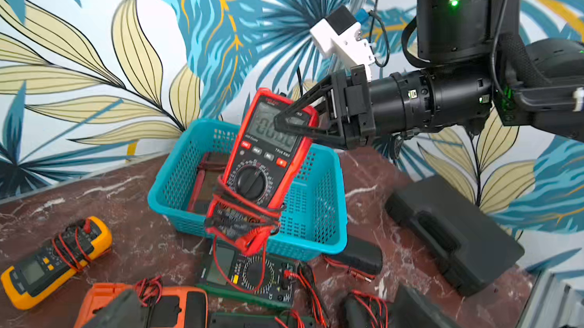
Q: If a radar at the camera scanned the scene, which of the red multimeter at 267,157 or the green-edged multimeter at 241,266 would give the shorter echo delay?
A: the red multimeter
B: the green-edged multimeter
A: A
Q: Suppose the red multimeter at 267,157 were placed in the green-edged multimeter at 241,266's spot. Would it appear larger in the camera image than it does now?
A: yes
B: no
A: B
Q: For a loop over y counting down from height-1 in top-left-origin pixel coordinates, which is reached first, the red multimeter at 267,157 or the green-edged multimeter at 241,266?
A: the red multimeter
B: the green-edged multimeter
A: B
